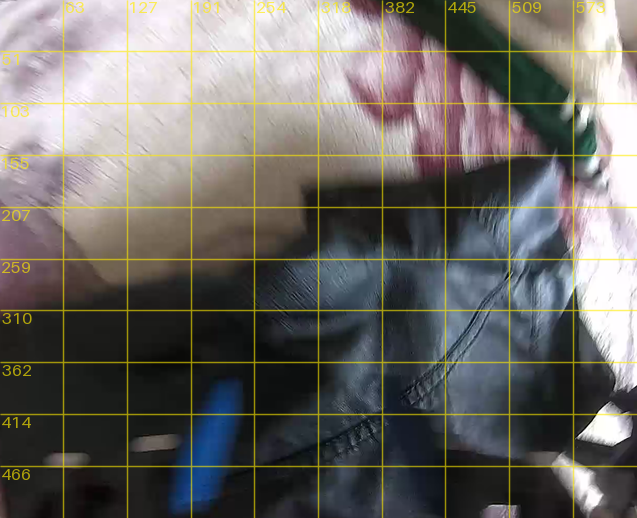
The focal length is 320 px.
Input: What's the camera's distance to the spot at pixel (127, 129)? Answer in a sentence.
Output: The spot at pixel (127, 129) sits about 173 millimetres away.
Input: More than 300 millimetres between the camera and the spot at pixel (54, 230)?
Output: No
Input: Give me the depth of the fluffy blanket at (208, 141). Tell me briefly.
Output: Somewhere near 181 millimetres.
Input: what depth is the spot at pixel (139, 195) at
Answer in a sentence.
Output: I'd say 169 millimetres.
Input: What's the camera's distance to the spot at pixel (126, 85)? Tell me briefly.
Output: Somewhere near 179 millimetres.
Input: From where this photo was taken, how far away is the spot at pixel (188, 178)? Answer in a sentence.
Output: It's roughly 176 millimetres from the lens.
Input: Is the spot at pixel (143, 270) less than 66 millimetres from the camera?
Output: No
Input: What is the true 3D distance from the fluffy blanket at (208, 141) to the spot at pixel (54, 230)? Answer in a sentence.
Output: I get 119 millimetres.
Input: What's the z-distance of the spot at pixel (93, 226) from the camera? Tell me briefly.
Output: Estimated at 161 millimetres.
